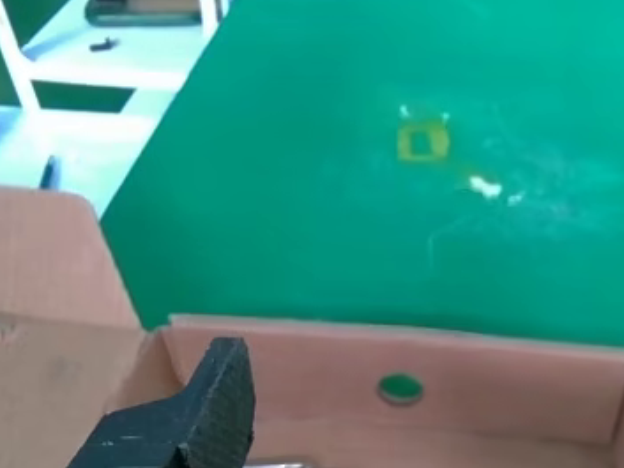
<question>For this image, determine the depth of point (336,202). (in cm) A rough figure will do. Return JSON.</question>
<answer>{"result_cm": 42}</answer>
<question>How far is point (53,292) away from point (432,158)? (in cm) A rough figure will do. Return JSON.</question>
<answer>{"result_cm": 23}</answer>
<question>From where this photo was taken, how far away is point (108,193)? (in cm) A rough figure will do. Return JSON.</question>
<answer>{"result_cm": 63}</answer>
<question>Could you figure out which of point (432,158) and point (53,292) is farther away? Return JSON.</question>
<answer>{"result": "point (432,158)"}</answer>
<question>what is distance of point (601,431) to the camera
(in cm) A rough figure will do. Return JSON.</question>
<answer>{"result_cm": 28}</answer>
<question>How far off is point (414,115) from whoever took this picture? (in cm) A rough figure will do. Return JSON.</question>
<answer>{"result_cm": 48}</answer>
<question>Let me know the depth of point (380,286). (in cm) A rough figure will do. Return JSON.</question>
<answer>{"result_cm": 37}</answer>
